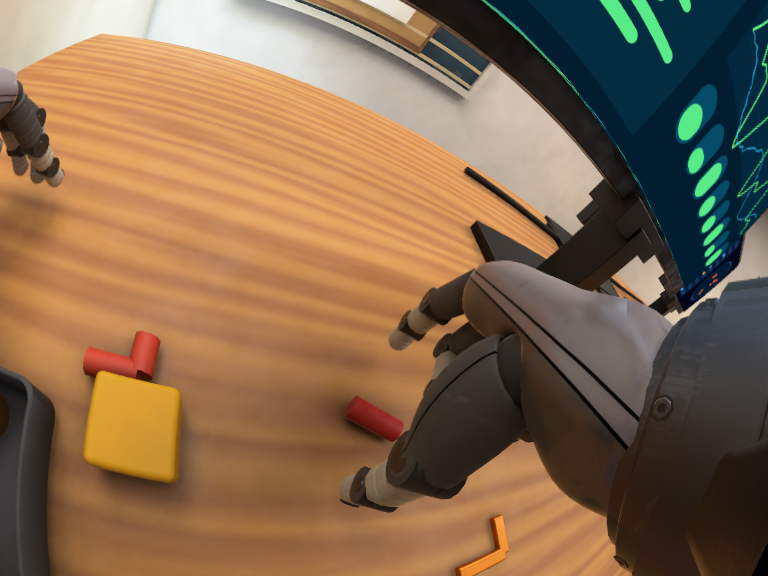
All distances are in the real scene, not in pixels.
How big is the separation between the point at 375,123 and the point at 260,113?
0.26 metres

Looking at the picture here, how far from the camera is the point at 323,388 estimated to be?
187 mm

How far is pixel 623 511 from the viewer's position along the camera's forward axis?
28 millimetres

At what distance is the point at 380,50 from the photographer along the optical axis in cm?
147.9

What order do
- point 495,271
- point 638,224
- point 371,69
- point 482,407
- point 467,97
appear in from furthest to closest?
point 467,97 → point 371,69 → point 638,224 → point 495,271 → point 482,407

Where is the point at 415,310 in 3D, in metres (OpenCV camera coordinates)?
(0.018, 0.013, 0.175)

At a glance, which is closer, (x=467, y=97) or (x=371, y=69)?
(x=371, y=69)

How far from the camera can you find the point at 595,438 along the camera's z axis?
0.129 feet

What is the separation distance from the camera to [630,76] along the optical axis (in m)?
0.16

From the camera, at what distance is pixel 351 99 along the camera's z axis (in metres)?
1.73

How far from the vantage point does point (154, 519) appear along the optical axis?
0.291 ft

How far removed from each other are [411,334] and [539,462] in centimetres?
20.6

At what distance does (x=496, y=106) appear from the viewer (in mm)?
1843

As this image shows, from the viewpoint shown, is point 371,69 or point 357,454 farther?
point 371,69

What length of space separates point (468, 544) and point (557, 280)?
0.20m

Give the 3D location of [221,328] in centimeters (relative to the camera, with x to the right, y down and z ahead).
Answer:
(-10.0, 2.5, 17.2)

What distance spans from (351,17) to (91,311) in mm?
1855

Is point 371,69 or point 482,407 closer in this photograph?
point 482,407

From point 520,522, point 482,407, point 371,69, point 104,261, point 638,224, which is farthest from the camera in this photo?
point 371,69

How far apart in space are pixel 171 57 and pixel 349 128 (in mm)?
360

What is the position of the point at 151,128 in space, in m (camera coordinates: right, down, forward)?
(-0.244, -0.167, 0.230)

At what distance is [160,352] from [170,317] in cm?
2.4

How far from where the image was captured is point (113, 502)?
0.265 feet
